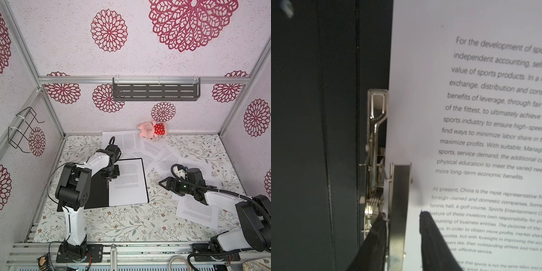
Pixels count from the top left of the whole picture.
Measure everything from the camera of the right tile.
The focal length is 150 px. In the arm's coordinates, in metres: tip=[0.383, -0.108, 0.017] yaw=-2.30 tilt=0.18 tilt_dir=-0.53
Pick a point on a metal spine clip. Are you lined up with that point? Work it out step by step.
Metal spine clip: pixel (374, 140)
Going straight down, the gripper lands at: (404, 221)
Offset right in the image ≈ -0.019 m
Offset up in the image ≈ 0.046 m
Image right, in the arm's axes = (cos(yaw), sin(yaw)) = (cos(-2.30), sin(-2.30)) = (-0.666, -0.746)
Image up, in the arm's axes = (-sin(yaw), cos(yaw)) = (0.746, -0.666)
Move = offset right × image right + offset up × image up = -0.019 × (-0.666, -0.746) + 0.046 × (0.746, -0.666) = (0.047, -0.016) m
Target = tip + move = (0.383, -0.108) + (0.047, -0.016) = (0.430, -0.124) m
Length of the move = √(0.047² + (-0.016)²) = 0.050 m
Lined up (within 0.02 m)? 0.050 ≥ 0.02, so no
